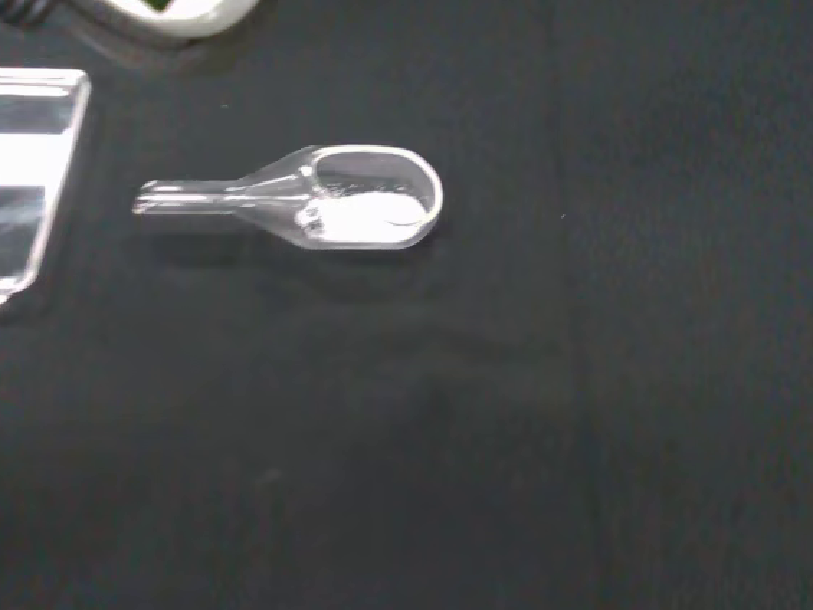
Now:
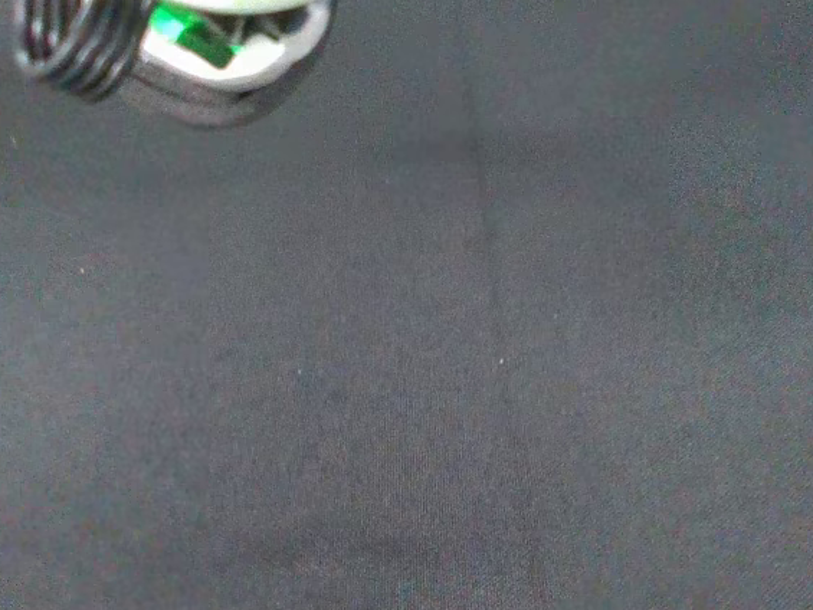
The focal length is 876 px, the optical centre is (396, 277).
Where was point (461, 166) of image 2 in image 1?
[534, 36]
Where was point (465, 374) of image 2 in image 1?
[534, 221]
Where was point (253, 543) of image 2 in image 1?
[381, 333]
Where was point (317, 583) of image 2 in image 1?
[428, 363]
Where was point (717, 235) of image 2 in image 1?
[736, 121]
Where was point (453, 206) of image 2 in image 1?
[527, 74]
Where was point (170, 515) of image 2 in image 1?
[318, 309]
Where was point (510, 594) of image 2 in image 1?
[562, 380]
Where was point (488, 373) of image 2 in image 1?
[552, 221]
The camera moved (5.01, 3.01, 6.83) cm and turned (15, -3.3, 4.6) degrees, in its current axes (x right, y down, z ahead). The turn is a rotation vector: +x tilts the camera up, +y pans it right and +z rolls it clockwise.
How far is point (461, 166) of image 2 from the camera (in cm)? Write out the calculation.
Same point in image 1: (534, 36)
Lens distortion: small
With the camera's turn undone = (534, 36) rotated by (-15, 3.3, -4.6) degrees = (570, 258)
Parallax in x = 570 − 461 = 109 px
Pixels from centre = 570 − 396 = 174 px
Depth = (focal length × move right − pixels from centre × move ahead) ÷ parallax = (876 × 5.01 − 174 × 6.83) ÷ 109 = (4388.76 − 1188.42) ÷ 109 = 3200.34 ÷ 109 = 29.4 cm
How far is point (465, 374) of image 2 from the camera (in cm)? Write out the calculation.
Same point in image 1: (534, 221)
Lens distortion: small
With the camera's turn undone = (534, 221) rotated by (-15, 3.3, -4.6) degrees = (593, 440)
Parallax in x = 593 − 465 = 128 px
Pixels from centre = 593 − 396 = 197 px
Depth = (focal length × move right − pixels from centre × move ahead) ÷ parallax = (876 × 5.01 − 197 × 6.83) ÷ 128 = (4388.76 − 1345.51) ÷ 128 = 3043.25 ÷ 128 = 23.8 cm
